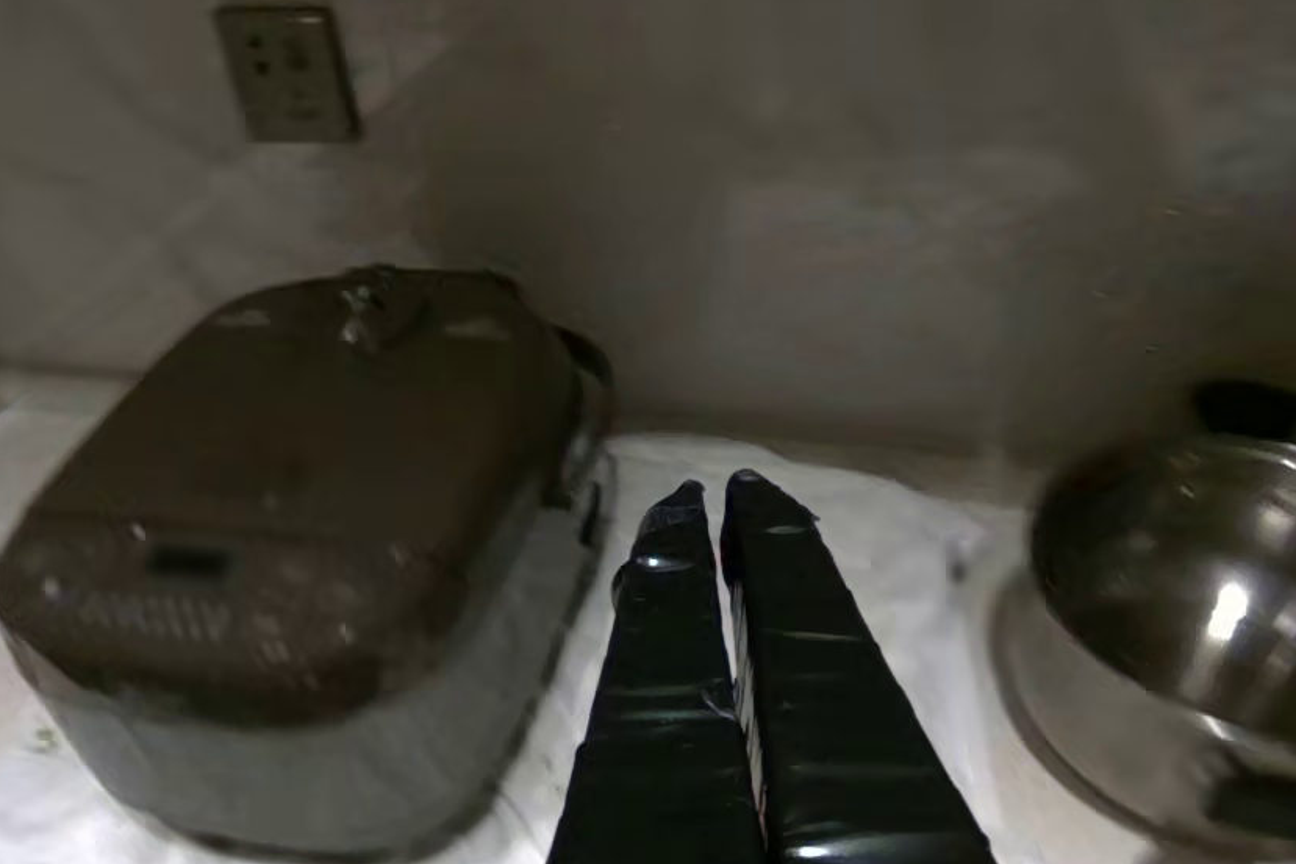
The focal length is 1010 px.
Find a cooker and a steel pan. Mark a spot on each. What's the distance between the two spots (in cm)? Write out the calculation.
Cooker: at (300, 555), depth ~ 46.3 cm
Steel pan: at (1273, 616), depth ~ 61.9 cm
Difference across the image ~ 55.1 cm
Depth difference = 61.9 - 46.3 = 15.6 cm
Straight-line distance = sqrt(difference across the image**2 + depth difference**2) = sqrt(55.1**2 + 15.6**2) = 57.3 cm
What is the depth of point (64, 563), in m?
0.47
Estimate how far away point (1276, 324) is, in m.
0.66
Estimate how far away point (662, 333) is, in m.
0.78
